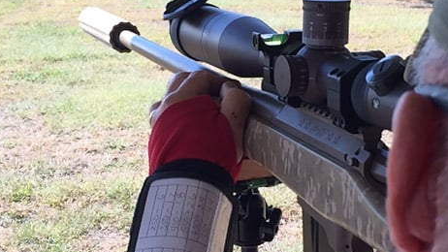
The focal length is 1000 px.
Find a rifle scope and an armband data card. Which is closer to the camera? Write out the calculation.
Rifle scope: at (294, 57), depth ≈ 76.4 cm
Armband data card: at (178, 249), depth ≈ 67.3 cm
Depths: 67.3 < 76.4
Answer: armband data card
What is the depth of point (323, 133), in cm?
76.8
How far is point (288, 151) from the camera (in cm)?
79.9
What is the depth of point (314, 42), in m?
0.753
